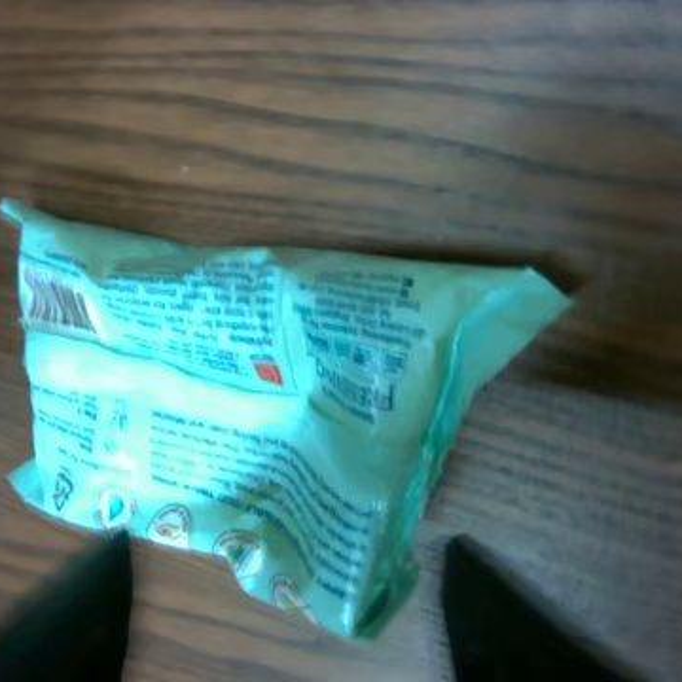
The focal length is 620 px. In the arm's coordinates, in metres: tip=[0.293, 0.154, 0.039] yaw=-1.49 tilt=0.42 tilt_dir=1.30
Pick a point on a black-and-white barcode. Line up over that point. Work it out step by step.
Black-and-white barcode: at (59, 304)
Going straight down, the gripper lands at: (320, 521)
Error right in the image: about -0.069 m
Error up in the image: about 0.029 m
Image right, in the arm's axes = (cos(yaw), sin(yaw)) = (cos(-1.49), sin(-1.49)) = (0.081, -0.997)
Image up, in the arm's axes = (-sin(yaw), cos(yaw)) = (0.997, 0.081)
Move = error right * image right + error up * image up = -0.069 * (0.081, -0.997) + 0.029 * (0.997, 0.081) = (0.023, 0.071) m
Target = tip + move = (0.293, 0.154) + (0.023, 0.071) = (0.316, 0.225) m
Distance to move = sqrt(0.023^2 + 0.071^2) = 0.075 m
Lined up before the move (within 0.02 m)? 0.075 >= 0.02, so no
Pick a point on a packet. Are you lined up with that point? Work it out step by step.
Packet: at (256, 377)
Going straight down, the gripper lands at: (320, 521)
Error right in the image: about -0.016 m
Error up in the image: about 0.020 m
Image right, in the arm's axes = (cos(yaw), sin(yaw)) = (cos(-1.49), sin(-1.49)) = (0.081, -0.997)
Image up, in the arm's axes = (-sin(yaw), cos(yaw)) = (0.997, 0.081)
Move = error right * image right + error up * image up = -0.016 * (0.081, -0.997) + 0.020 * (0.997, 0.081) = (0.019, 0.018) m
Target = tip + move = (0.293, 0.154) + (0.019, 0.018) = (0.312, 0.172) m
Distance to move = sqrt(0.019^2 + 0.018^2) = 0.026 m
Lined up (within 0.02 m)? 0.026 >= 0.02, so no
